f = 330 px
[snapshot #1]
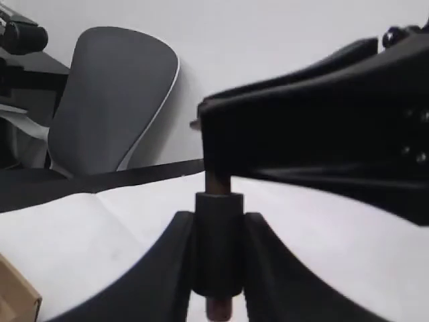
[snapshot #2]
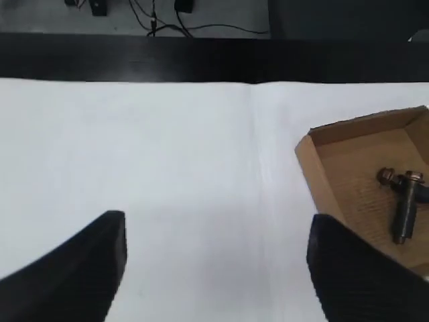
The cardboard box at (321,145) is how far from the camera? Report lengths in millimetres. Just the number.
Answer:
368
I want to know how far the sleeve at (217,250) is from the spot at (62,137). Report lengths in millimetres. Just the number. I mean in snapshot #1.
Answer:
1140
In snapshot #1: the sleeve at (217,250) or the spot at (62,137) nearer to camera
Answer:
sleeve at (217,250)
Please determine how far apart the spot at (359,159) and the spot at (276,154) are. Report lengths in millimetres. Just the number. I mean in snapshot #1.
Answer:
25
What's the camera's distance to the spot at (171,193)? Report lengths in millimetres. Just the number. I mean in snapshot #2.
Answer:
330
